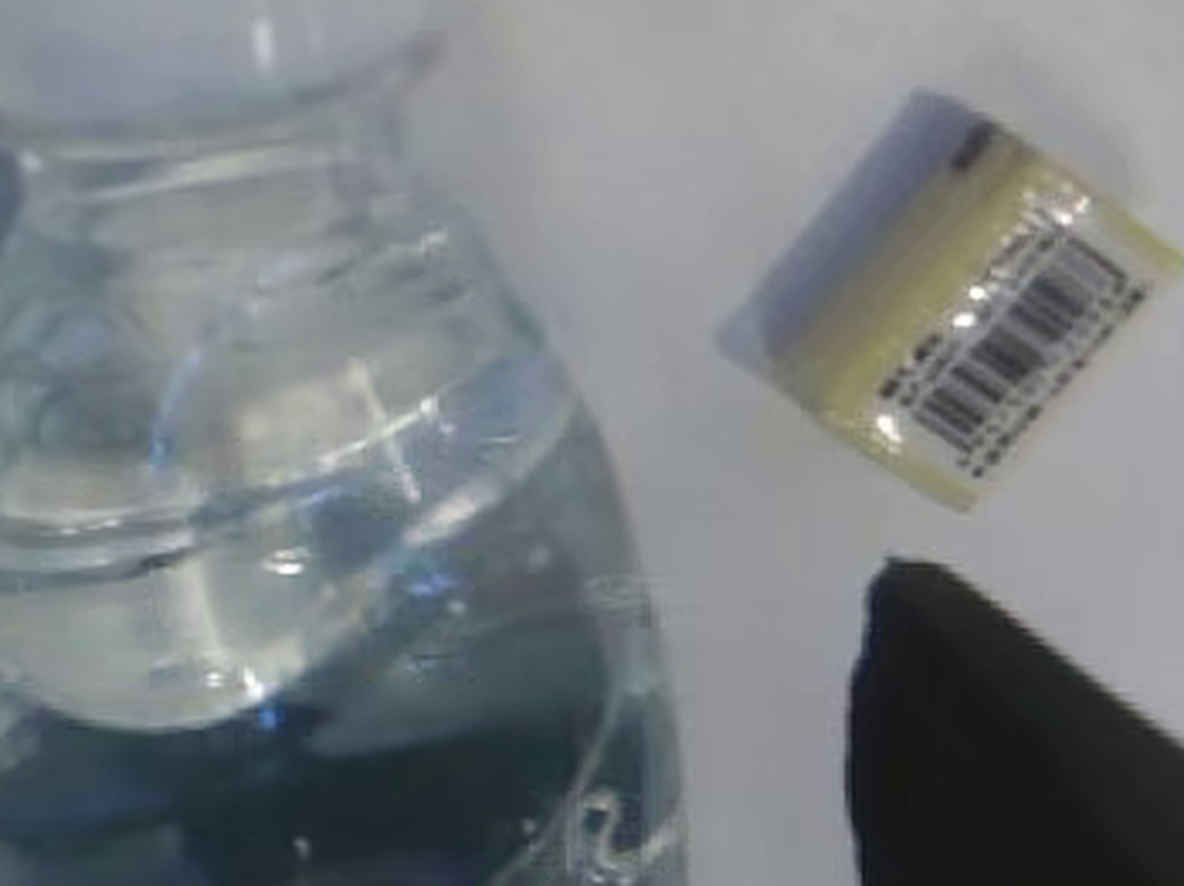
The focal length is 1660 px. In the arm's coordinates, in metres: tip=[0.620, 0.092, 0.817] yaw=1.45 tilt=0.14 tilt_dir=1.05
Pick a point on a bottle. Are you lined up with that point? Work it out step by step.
Bottle: at (317, 809)
Going straight down, the gripper lands at: (400, 686)
Offset right in the picture ≈ -0.006 m
Offset up in the picture ≈ -0.005 m
Picture right, in the arm's axes = (cos(yaw), sin(yaw)) = (cos(1.45), sin(1.45)) = (0.121, 0.993)
Picture up, in the arm's axes = (-sin(yaw), cos(yaw)) = (-0.993, 0.121)
Move = offset right · picture right + offset up · picture up = -0.006 · (0.121, 0.993) + (-0.005) · (-0.993, 0.121) = (0.004, -0.007) m
New position = tip + move = (0.620, 0.092) + (0.004, -0.007) = (0.624, 0.085) m
Length of the move = √(0.004² + (-0.007)²) = 0.008 m
Lined up (within 0.02 m)? 0.008 < 0.02, so yes
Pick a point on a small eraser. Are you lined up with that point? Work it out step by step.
Small eraser: at (951, 344)
Going straight down, the gripper lands at: (400, 686)
Offset right in the picture ≈ 0.055 m
Offset up in the picture ≈ 0.008 m
Picture right, in the arm's axes = (cos(yaw), sin(yaw)) = (cos(1.45), sin(1.45)) = (0.121, 0.993)
Picture up, in the arm's axes = (-sin(yaw), cos(yaw)) = (-0.993, 0.121)
Move = offset right · picture right + offset up · picture up = 0.055 · (0.121, 0.993) + 0.008 · (-0.993, 0.121) = (-0.001, 0.056) m
New position = tip + move = (0.620, 0.092) + (-0.001, 0.056) = (0.619, 0.148) m
Length of the move = √((-0.001)² + 0.056²) = 0.056 m
Lined up (within 0.02 m)? 0.056 ≥ 0.02, so no
